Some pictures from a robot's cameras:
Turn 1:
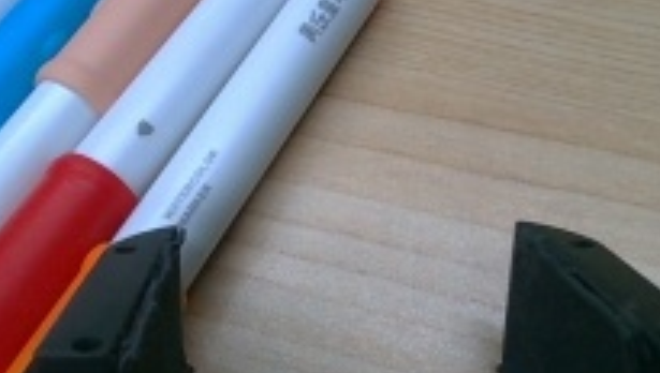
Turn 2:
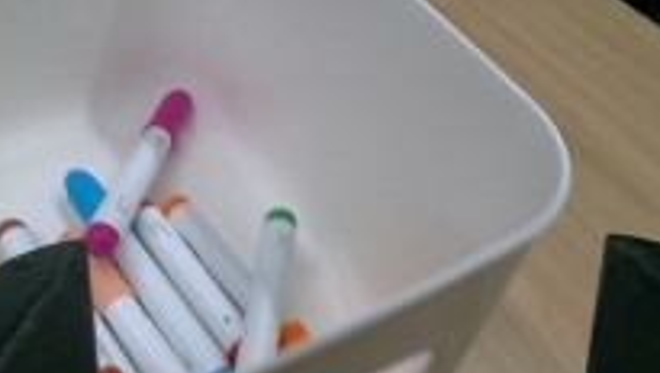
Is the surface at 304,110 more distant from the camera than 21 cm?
yes

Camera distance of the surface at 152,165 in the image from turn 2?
32.6 cm

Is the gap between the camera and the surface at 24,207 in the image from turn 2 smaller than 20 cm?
no

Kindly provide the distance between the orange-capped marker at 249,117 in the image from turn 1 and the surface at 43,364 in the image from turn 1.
7.2 cm

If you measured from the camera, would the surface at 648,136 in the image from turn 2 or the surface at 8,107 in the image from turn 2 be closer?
the surface at 8,107 in the image from turn 2

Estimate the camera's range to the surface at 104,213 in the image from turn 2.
28.9 cm

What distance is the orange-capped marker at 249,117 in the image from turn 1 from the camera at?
12.4 cm

